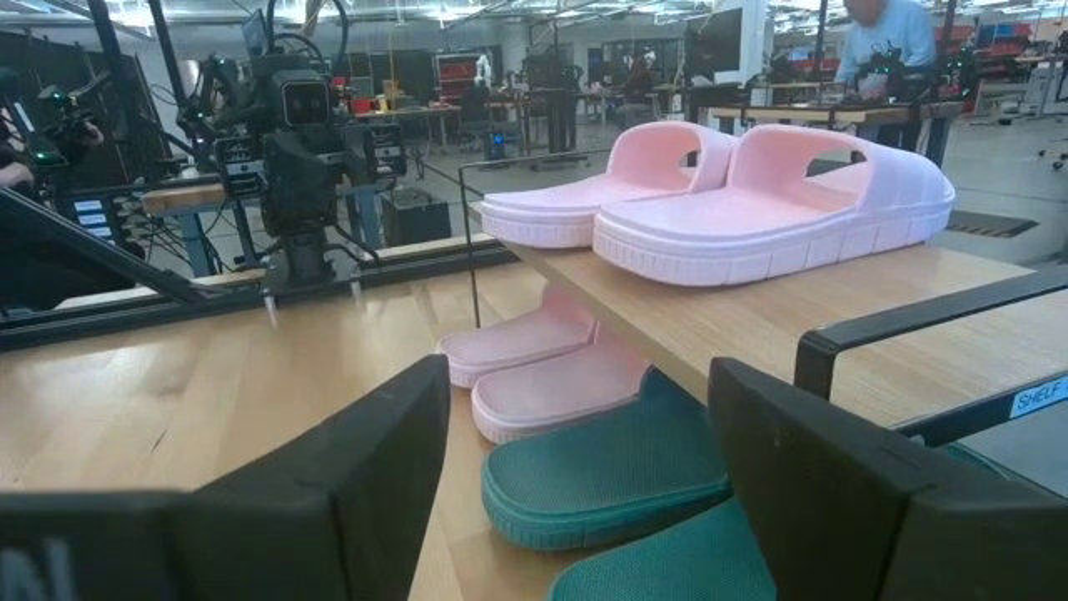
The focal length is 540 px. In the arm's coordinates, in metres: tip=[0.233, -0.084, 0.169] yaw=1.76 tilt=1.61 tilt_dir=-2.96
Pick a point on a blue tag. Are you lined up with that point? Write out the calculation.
Blue tag: at (1038, 398)
Spot straight below the gripper: below the image
Gap right in the image ~ 0.152 m
Gap up in the image ~ 0.059 m
Image right, in the arm's axes = (cos(yaw), sin(yaw)) = (cos(1.76), sin(1.76)) = (-0.188, 0.982)
Image up, in the arm's axes = (-sin(yaw), cos(yaw)) = (-0.982, -0.188)
Move = gap right * image right + gap up * image up = 0.152 * (-0.188, 0.982) + 0.059 * (-0.982, -0.188) = (-0.087, 0.138) m
Goal = tip + move = (0.233, -0.084) + (-0.087, 0.138) = (0.146, 0.054) m
Distance to move = sqrt((-0.087)**2 + 0.138**2) = 0.163 m
Lined up (within 0.02 m)? 0.163 >= 0.02, so no
